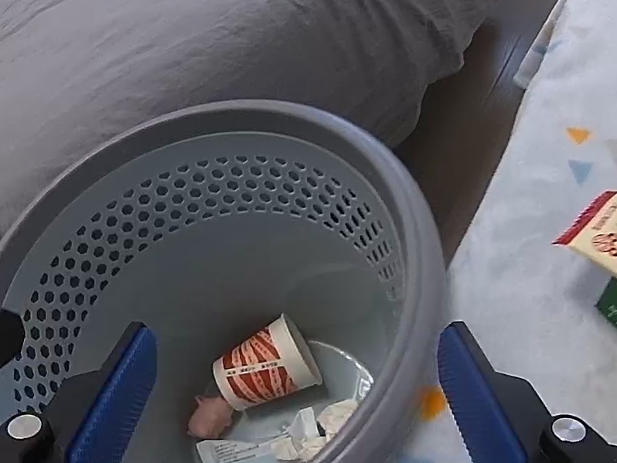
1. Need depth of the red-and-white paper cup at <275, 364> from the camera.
39.0 cm.
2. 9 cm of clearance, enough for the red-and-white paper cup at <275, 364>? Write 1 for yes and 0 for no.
1
